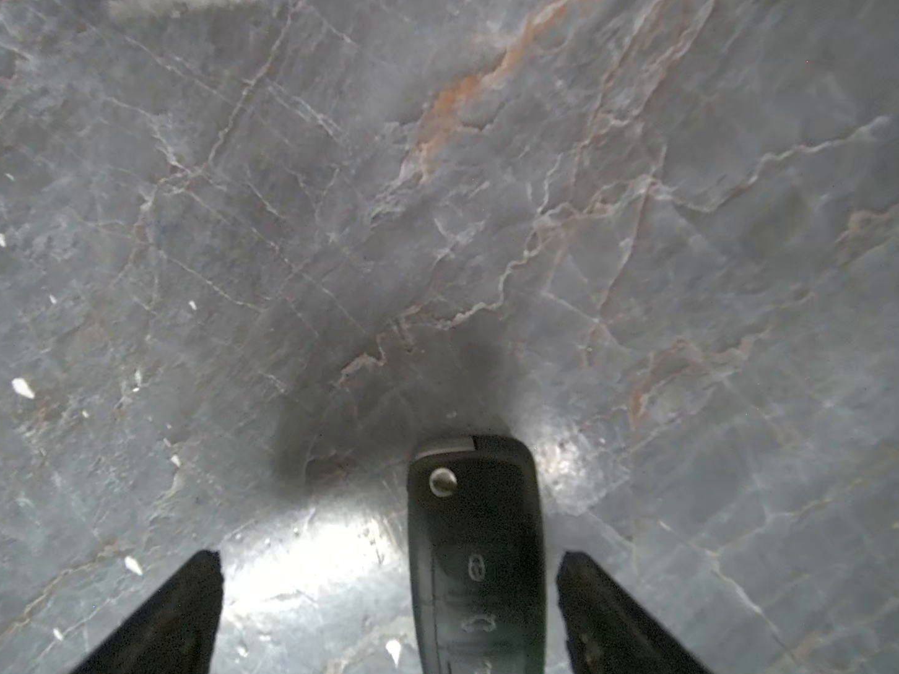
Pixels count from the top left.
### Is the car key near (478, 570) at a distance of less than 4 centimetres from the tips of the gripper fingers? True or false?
true

